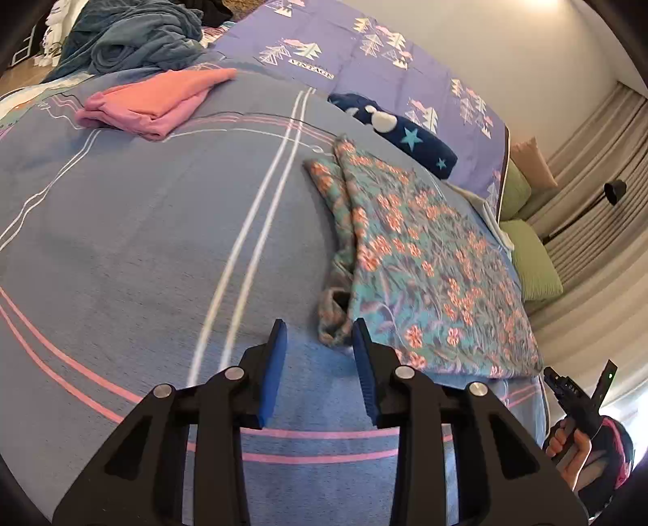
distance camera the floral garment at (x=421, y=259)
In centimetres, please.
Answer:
22.6 centimetres
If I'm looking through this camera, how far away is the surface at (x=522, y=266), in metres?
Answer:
0.984 metres
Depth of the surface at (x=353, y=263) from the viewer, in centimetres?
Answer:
16.7 centimetres
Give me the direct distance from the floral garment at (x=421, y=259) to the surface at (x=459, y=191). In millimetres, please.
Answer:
485 millimetres
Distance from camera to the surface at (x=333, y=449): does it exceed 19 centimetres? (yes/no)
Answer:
No
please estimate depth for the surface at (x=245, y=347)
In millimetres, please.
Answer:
118 millimetres
